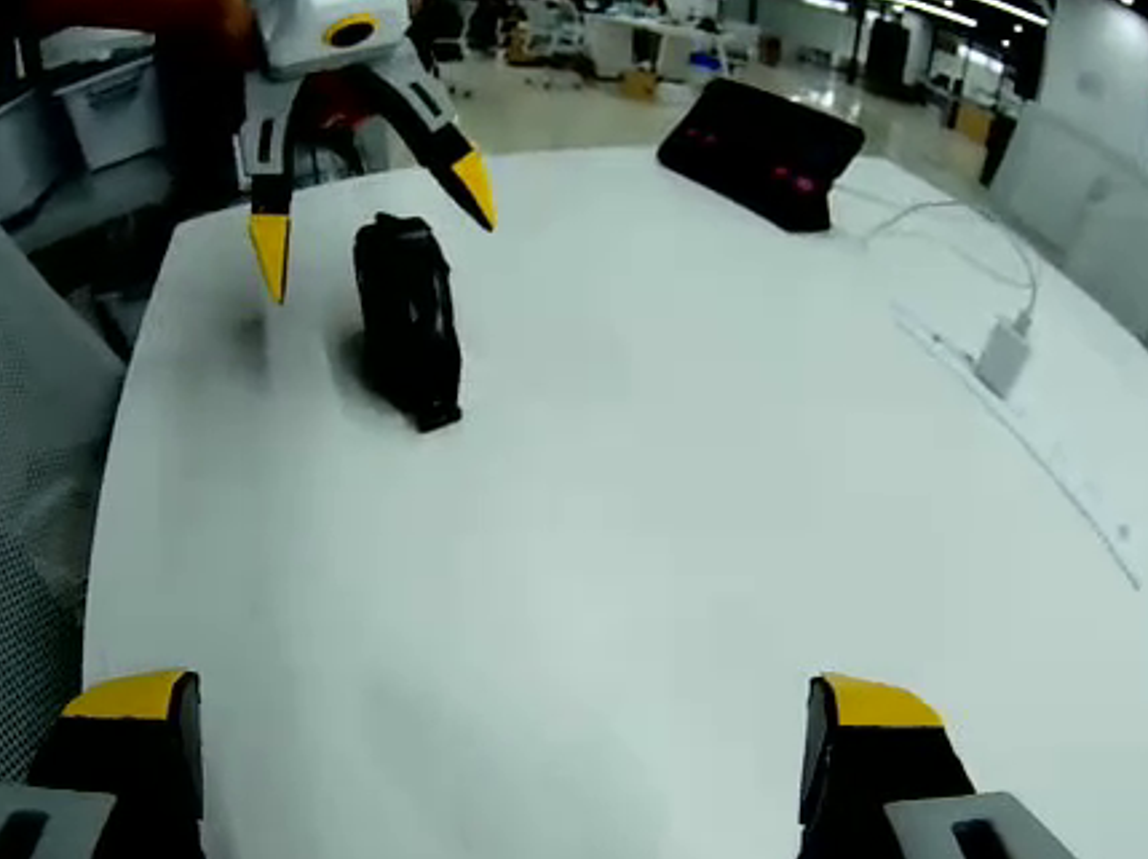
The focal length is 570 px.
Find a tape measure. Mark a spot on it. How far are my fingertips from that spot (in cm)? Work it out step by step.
Where the fingertips would meet: pixel (520, 657), depth: about 12.5 cm
Tape measure: pixel (402, 311), depth: about 28.9 cm
Ahead = object depth - fingertip depth = 28.9 - 12.5 = 16.4 cm
Right of the fingertips: about -5.6 cm
Down from the fingertips: about -10.7 cm
Total distance = sqrt(ahead^2 + right^2 + down^2) = sqrt(16.4^2 + (-5.6)^2 + (-10.7)^2) = 20.4 cm
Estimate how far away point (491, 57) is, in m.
4.308
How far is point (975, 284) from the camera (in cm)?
42.5
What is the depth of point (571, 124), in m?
2.961
